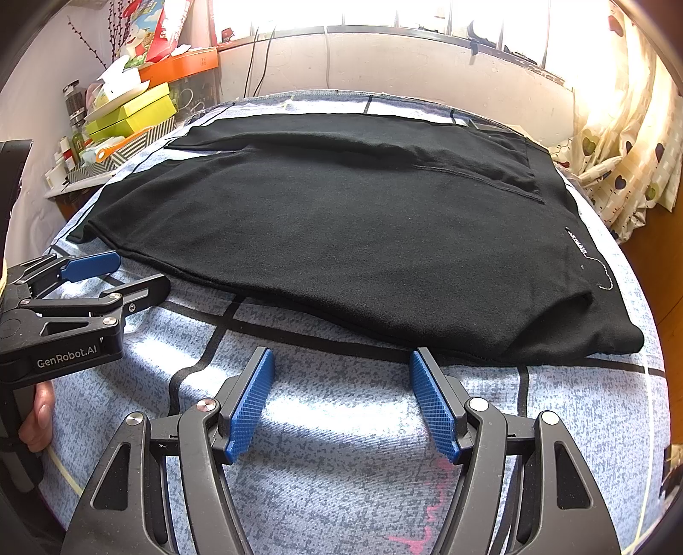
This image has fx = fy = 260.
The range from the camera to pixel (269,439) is 101 millimetres.
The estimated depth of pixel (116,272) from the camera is 165 millimetres.
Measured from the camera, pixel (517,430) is 63 millimetres away.
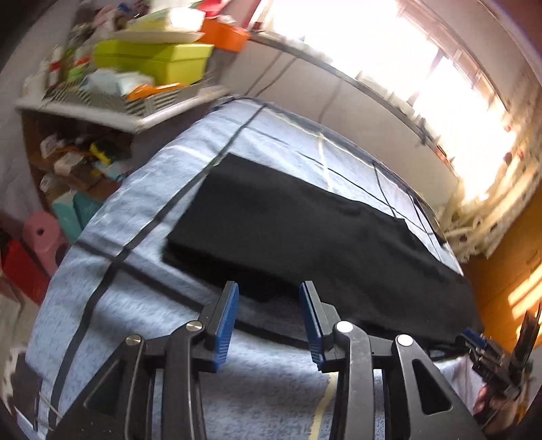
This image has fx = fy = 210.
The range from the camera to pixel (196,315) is 117 millimetres.
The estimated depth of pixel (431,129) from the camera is 576 millimetres.
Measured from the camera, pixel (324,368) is 65 millimetres away.
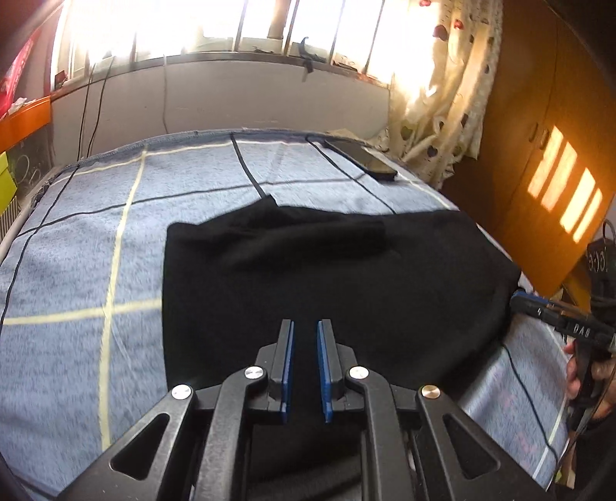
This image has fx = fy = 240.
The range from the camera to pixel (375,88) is 604 millimetres.
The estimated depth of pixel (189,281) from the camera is 153 millimetres.
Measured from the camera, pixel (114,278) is 154 millimetres away.
